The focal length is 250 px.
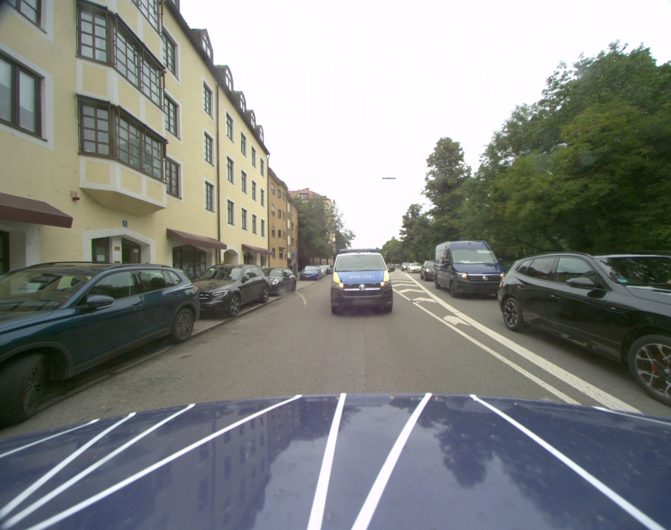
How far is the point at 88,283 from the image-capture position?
3.83 m

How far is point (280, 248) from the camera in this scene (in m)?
35.8

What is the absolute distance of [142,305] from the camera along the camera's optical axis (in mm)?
4419

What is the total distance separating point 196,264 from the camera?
653 inches

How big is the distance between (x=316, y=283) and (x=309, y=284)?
70cm

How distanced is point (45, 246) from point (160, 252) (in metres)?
4.62

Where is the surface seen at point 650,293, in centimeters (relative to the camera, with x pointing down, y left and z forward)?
(43, -471, 360)

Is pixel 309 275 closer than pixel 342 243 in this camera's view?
Yes

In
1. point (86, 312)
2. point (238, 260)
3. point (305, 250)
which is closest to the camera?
point (86, 312)

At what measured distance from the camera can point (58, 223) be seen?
284 inches

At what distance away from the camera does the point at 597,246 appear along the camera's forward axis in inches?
622

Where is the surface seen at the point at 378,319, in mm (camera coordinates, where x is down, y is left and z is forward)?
(1587, -1255, 7302)

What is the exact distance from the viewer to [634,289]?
156 inches

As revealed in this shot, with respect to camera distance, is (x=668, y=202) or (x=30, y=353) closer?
(x=30, y=353)

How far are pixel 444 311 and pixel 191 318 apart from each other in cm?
727

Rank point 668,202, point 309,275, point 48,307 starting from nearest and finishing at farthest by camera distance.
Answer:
point 48,307 < point 668,202 < point 309,275

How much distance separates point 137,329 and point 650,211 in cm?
1966

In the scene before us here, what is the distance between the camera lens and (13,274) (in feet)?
23.3

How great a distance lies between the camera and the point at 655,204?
11.1 m

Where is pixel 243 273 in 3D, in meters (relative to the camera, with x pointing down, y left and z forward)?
(0.32, 3.27, 9.15)

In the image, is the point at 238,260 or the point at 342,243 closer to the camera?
the point at 238,260

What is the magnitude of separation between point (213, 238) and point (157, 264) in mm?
5665

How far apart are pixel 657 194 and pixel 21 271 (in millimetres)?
24723
